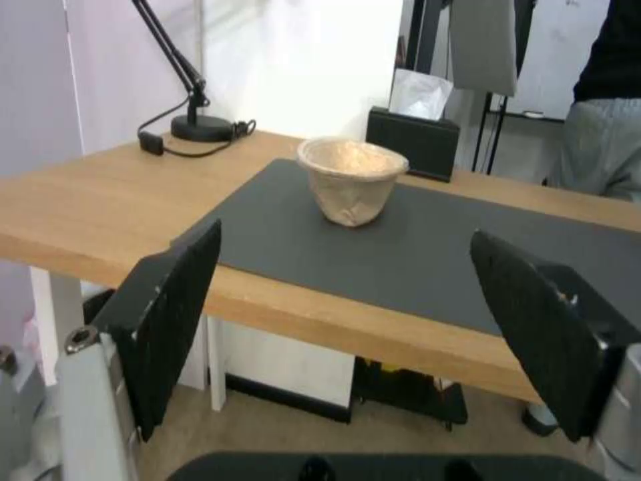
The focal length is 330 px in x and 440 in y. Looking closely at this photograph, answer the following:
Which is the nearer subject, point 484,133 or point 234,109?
point 234,109

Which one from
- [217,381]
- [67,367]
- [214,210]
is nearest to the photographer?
[67,367]

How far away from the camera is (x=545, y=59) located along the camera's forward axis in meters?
2.34

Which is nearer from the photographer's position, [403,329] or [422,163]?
[403,329]

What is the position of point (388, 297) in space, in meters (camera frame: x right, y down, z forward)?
(0.071, 0.043, 0.331)

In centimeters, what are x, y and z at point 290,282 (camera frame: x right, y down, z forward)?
(-3.0, 3.2, 33.6)

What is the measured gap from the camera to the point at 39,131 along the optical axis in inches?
35.83

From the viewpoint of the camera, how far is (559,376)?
0.278 ft

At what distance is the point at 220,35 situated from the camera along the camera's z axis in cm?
90.1

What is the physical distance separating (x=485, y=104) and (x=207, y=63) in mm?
2239

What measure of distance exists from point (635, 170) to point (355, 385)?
1087 millimetres

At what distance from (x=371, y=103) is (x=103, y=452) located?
88.3 cm

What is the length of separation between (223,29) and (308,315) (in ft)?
2.66

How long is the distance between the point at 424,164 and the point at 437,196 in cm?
12.5

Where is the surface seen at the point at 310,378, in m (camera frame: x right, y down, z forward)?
(-0.033, 0.386, 1.222)

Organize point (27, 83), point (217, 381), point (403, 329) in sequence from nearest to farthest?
1. point (403, 329)
2. point (27, 83)
3. point (217, 381)

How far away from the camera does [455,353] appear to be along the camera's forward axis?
0.908 ft

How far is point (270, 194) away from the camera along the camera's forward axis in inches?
20.66

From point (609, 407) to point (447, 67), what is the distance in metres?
2.83

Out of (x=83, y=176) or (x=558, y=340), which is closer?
(x=558, y=340)

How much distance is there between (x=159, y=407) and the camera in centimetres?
9.0

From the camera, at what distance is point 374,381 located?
136.2cm

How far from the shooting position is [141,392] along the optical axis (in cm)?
8.2
